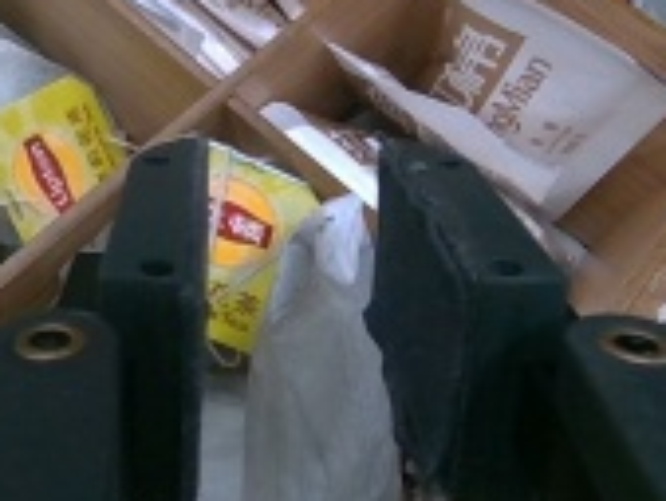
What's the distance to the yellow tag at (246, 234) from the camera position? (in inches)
About 5.2 inches.
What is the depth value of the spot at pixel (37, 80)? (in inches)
About 6.1 inches.
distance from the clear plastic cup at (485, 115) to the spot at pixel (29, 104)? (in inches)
Not visible.
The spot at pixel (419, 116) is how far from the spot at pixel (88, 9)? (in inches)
About 2.6 inches.
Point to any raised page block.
Raised page block not visible.
